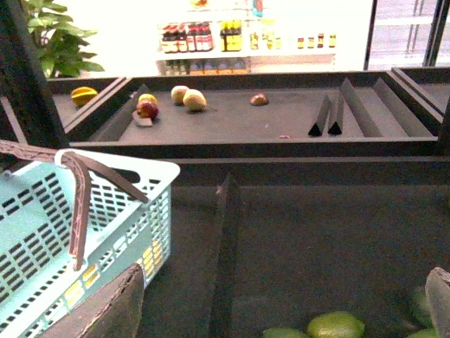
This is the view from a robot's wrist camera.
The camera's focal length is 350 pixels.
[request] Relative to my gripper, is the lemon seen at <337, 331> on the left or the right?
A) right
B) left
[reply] A) right
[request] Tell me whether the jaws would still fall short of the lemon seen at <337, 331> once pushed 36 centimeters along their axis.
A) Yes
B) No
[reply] B) No
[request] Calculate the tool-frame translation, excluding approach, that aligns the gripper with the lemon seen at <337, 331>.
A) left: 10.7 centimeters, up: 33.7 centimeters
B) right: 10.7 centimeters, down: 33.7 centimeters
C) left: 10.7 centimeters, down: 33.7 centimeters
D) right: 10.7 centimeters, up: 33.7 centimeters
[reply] B) right: 10.7 centimeters, down: 33.7 centimeters
